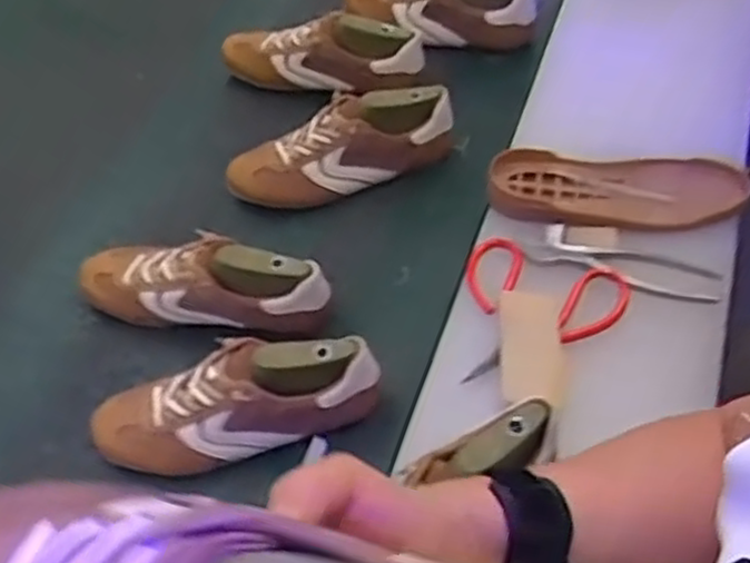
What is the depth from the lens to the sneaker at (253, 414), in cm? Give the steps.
Opposite edges: (94, 446), (371, 351)
Real size parallel to the image plane ≈ 26.9 cm
Size in pixels = sqrt((371 - 94)^2 + (446 - 351)^2) = 293 px
Focal length ≈ 820 px
Depth = focal length * real size / size in pixels = 820 * 26.9 / 293 = 75.3 cm
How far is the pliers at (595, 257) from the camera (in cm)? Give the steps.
Opposite edges: (520, 243), (718, 296)
Real size parallel to the image plane ≈ 19.5 cm
Size in pixels = sqrt((718 - 520)^2 + (296 - 243)^2) = 205 px
Depth = focal length * real size / size in pixels = 820 * 19.5 / 205 = 78.0 cm
